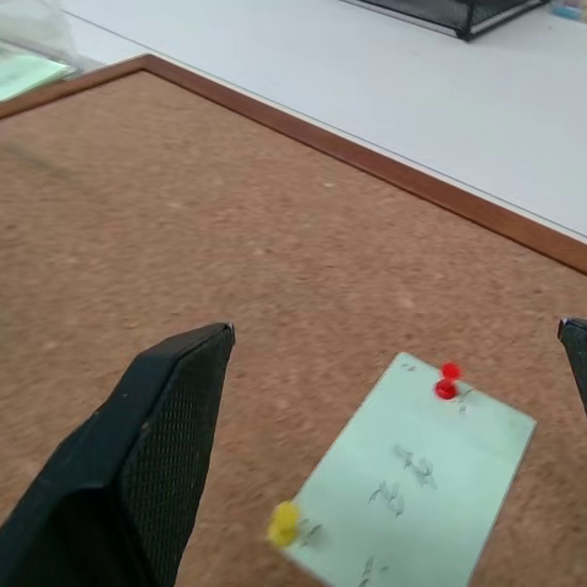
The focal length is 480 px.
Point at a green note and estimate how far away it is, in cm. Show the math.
Location: (412, 484)
Endpoints: (336, 440), (486, 539)
Size in the image = sqrt((486 - 336)**2 + (539 - 440)**2) = 180 px
True size ~ 5.0 cm
Depth = focal length * true size / size in the image = 480 * 5.0 / 180 = 13.3 cm
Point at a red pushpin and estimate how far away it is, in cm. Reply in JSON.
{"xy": [449, 380], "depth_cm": 16.2}
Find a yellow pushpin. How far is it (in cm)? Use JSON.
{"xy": [283, 524], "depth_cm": 12.0}
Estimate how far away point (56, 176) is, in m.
0.237
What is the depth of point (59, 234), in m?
0.207
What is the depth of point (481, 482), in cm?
14.1
